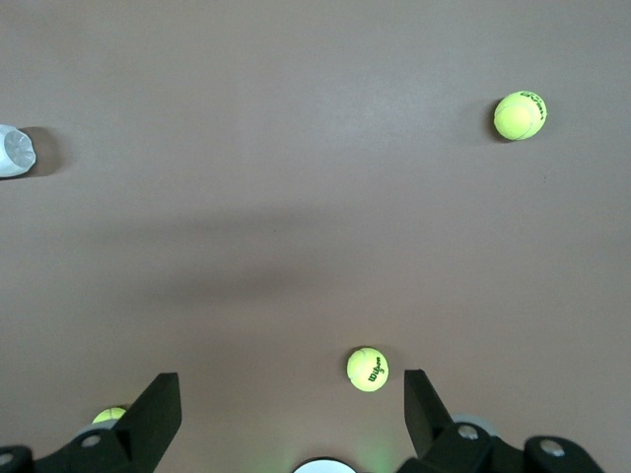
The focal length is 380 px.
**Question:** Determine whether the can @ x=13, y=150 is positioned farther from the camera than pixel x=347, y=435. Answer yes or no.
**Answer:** no

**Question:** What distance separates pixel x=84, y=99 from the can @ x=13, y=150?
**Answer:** My estimate is 126 mm.

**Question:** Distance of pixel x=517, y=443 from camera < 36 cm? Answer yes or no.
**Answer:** no

